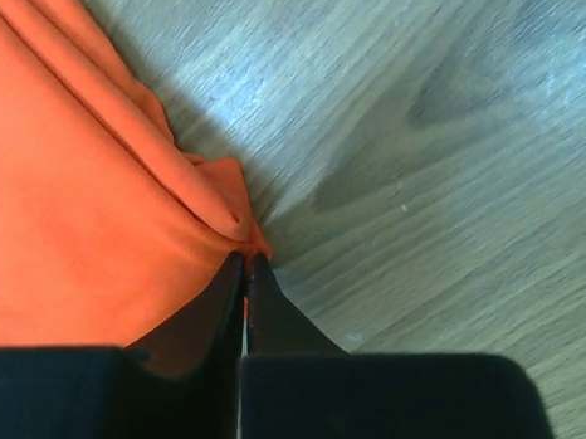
- Checking: how far is pixel (467, 144) from my camera right now, in cm? A rough figure will do.
- 13cm
- Using depth, how far is pixel (107, 72) from pixel (467, 144), in cm? A rough figure will do.
- 10cm
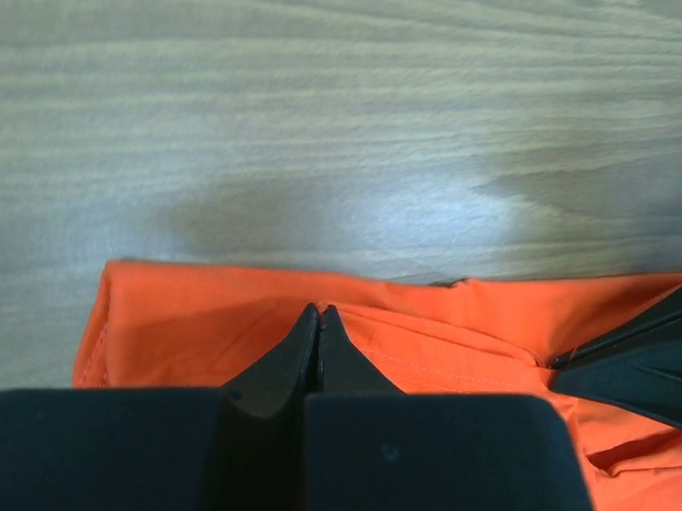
- Checking: how far is pixel (608, 315) from my camera right now, in cm? A rough figure will do.
- 22cm
- Using depth, how far is pixel (663, 251) from pixel (567, 140), in cm? A rough figure will do.
- 9cm
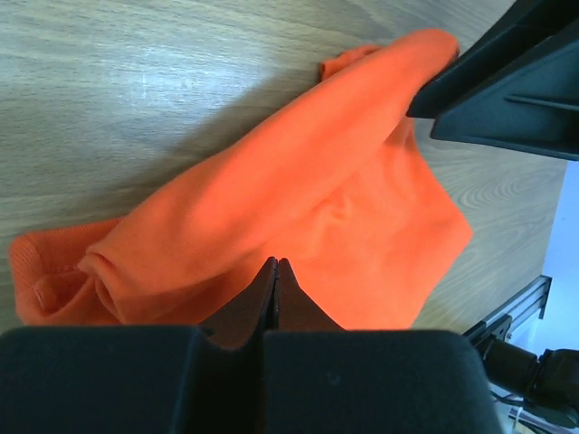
- Checking: how far is pixel (556, 219) from my camera right now, in cm? A rough figure will do.
- 67cm
- Using depth, how far is pixel (512, 413) from pixel (315, 184), in cm? A rough figure will do.
- 78cm
